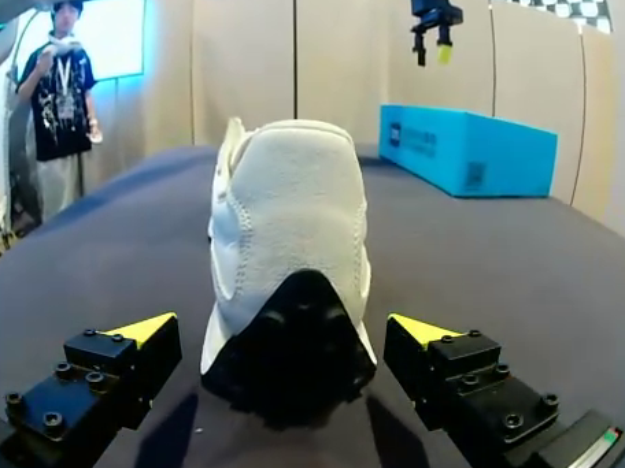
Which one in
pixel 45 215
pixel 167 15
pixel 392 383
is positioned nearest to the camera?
pixel 392 383

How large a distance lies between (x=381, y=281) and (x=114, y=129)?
2.062m

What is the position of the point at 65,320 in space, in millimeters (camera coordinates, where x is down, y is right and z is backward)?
(68, -175, -144)

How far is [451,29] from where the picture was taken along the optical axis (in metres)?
1.406

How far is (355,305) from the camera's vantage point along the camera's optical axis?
107mm

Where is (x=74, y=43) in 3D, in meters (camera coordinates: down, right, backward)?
(-0.952, -1.174, -0.826)

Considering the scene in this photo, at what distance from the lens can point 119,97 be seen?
1476 millimetres

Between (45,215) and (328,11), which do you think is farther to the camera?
(328,11)

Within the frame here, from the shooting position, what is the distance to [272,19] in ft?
4.425

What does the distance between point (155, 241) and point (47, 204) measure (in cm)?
153.6

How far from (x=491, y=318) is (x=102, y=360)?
0.228 m

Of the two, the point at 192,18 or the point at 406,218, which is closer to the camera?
the point at 406,218

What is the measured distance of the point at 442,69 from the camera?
1540mm

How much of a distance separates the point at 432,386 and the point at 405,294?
144mm

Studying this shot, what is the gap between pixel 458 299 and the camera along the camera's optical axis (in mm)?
203

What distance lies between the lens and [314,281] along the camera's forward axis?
0.091 meters

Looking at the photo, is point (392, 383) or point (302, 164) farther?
point (392, 383)

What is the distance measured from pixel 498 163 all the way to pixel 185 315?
20.12 inches

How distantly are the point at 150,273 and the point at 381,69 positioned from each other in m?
1.870

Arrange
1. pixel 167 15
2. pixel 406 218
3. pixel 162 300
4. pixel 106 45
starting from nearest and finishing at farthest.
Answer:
1. pixel 162 300
2. pixel 406 218
3. pixel 106 45
4. pixel 167 15

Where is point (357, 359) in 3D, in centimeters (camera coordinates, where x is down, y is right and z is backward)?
(5.6, 2.1, -11.9)

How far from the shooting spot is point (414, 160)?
55.9 cm

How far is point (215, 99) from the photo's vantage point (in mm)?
1645
